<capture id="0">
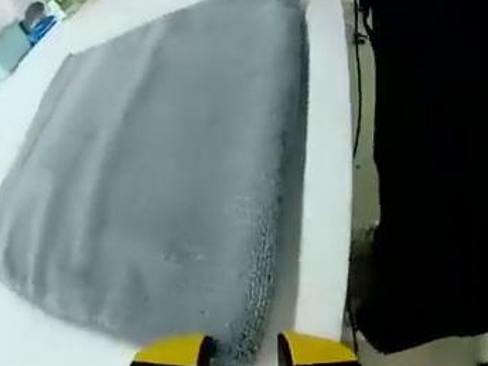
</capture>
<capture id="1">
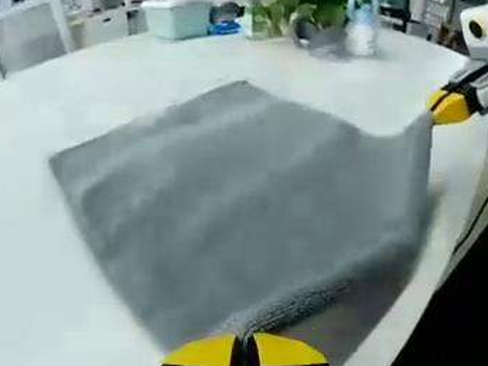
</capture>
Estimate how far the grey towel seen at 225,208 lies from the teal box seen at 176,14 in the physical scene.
80.3 centimeters
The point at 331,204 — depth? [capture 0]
15.2 centimeters
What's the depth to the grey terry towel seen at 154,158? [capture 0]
20.0 centimeters
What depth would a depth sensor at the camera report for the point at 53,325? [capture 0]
16.9 centimeters
